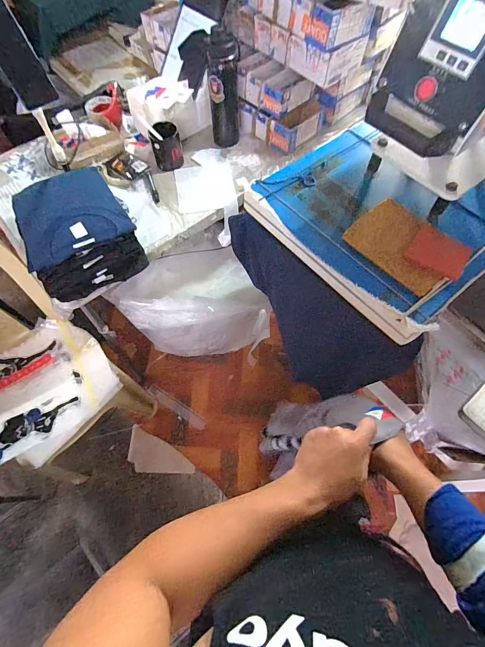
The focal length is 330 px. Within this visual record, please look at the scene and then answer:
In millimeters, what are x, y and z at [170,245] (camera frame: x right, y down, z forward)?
(-194, -208, 884)

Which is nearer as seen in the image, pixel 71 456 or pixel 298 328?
pixel 298 328

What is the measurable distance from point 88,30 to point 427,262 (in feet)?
5.906

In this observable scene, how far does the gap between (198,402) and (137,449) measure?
317mm

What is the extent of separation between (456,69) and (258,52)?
779 mm

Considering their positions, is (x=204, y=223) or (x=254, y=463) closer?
(x=204, y=223)

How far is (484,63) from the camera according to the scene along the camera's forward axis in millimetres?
392

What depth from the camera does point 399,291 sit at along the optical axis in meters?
0.551

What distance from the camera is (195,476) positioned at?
52.92 inches

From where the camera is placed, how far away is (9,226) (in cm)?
89.0

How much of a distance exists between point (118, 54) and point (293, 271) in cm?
131.4

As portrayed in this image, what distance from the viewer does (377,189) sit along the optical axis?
2.247ft

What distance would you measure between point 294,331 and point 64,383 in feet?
2.410

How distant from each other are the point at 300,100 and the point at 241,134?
20.0 cm

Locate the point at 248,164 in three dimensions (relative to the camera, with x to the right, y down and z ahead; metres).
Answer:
(0.018, -0.483, 1.002)

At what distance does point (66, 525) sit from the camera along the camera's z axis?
1356mm

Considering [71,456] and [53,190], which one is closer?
[53,190]

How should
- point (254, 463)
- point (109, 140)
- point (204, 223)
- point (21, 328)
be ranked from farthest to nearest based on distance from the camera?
point (254, 463) → point (21, 328) → point (109, 140) → point (204, 223)

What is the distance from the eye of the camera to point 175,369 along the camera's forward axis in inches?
60.57

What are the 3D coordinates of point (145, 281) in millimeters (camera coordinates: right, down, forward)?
(-331, -143, 1129)

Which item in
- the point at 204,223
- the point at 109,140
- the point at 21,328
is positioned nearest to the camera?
the point at 204,223

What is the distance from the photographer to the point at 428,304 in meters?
0.547

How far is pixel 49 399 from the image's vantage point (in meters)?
1.022
